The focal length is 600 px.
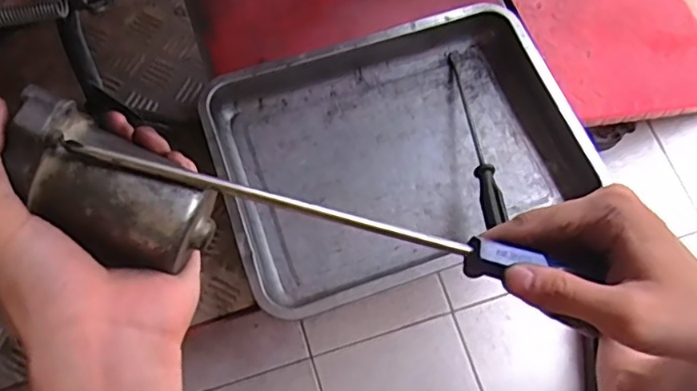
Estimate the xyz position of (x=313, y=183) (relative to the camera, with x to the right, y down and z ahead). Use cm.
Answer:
(-4.0, -1.4, 66.9)

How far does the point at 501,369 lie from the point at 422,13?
47.7 cm

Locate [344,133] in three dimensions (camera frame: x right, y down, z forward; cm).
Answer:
(-0.5, -7.3, 70.0)

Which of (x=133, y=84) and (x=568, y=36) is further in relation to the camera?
(x=568, y=36)

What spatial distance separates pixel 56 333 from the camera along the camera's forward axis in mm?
226

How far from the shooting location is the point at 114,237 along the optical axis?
10.18 inches

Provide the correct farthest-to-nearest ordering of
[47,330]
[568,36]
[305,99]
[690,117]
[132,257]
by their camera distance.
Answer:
[690,117] → [568,36] → [305,99] → [132,257] → [47,330]

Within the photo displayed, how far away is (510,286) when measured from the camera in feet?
0.960

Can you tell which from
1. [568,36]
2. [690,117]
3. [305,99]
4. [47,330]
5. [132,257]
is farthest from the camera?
[690,117]

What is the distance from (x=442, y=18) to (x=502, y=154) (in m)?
0.177

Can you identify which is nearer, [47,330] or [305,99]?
[47,330]

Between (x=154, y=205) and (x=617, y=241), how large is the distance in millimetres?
215

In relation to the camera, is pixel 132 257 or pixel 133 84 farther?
pixel 133 84

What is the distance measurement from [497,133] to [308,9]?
0.279 meters

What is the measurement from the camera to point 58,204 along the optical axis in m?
0.255

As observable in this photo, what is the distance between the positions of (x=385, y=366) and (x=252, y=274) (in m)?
0.286

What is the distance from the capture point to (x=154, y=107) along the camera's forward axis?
0.695 meters

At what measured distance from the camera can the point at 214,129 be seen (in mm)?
643

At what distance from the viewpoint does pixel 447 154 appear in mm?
692

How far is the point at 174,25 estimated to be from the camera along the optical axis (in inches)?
29.03

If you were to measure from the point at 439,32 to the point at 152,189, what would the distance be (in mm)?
553

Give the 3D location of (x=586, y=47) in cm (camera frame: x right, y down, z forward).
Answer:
(31.4, -19.6, 79.7)

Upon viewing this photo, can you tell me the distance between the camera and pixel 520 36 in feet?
2.330
